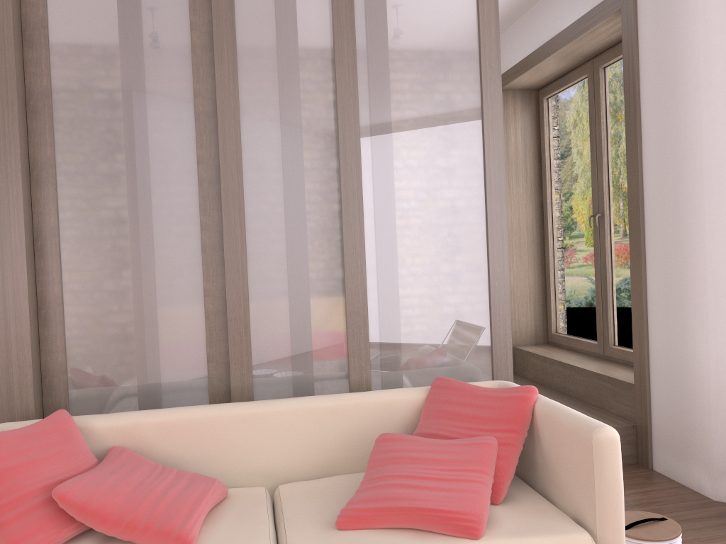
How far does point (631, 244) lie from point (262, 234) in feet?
7.45

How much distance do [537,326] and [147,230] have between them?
12.7 ft

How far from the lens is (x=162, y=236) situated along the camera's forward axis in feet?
9.27

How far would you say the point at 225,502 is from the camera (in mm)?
2364

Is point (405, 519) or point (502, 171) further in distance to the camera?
point (502, 171)

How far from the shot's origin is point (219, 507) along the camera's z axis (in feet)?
7.59

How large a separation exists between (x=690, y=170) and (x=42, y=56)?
3.18m

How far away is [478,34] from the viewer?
2.99 metres

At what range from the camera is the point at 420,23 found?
294 cm

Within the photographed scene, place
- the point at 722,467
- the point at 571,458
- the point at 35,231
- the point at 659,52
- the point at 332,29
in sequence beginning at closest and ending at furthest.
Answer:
1. the point at 571,458
2. the point at 35,231
3. the point at 332,29
4. the point at 722,467
5. the point at 659,52

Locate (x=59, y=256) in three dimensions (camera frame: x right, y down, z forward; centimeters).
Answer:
(-132, -7, 273)

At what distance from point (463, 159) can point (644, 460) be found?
2.20 metres

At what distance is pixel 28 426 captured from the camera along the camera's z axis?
2.26 m

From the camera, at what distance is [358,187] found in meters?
2.88

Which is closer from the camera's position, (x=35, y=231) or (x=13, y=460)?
(x=13, y=460)

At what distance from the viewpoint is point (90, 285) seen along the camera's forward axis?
277 centimetres

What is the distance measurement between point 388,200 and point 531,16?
2908 mm

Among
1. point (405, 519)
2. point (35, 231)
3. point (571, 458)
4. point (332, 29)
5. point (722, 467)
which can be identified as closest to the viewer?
point (405, 519)

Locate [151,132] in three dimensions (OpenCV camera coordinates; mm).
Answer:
(-946, -623, 2809)

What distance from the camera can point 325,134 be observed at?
9.55 ft

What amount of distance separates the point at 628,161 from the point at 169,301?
275 centimetres

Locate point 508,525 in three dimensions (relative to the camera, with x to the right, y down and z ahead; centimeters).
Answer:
(47, 83, 205)

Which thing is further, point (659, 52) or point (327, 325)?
point (659, 52)
